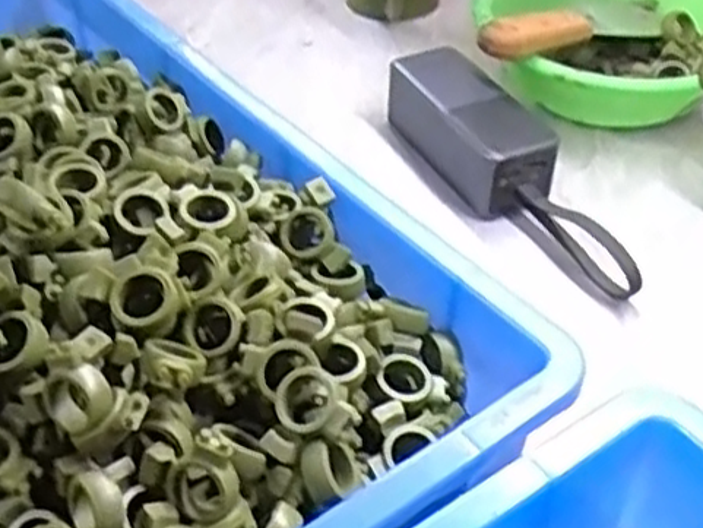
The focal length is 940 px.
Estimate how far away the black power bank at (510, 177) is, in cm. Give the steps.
Edges: (399, 57), (636, 293)
True span ~ 20.9 cm
Span in the image = sqrt((636 - 399)**2 + (293 - 57)**2) = 334 px
Depth = focal length * true span / span in the image = 940 * 20.9 / 334 = 58.8 cm
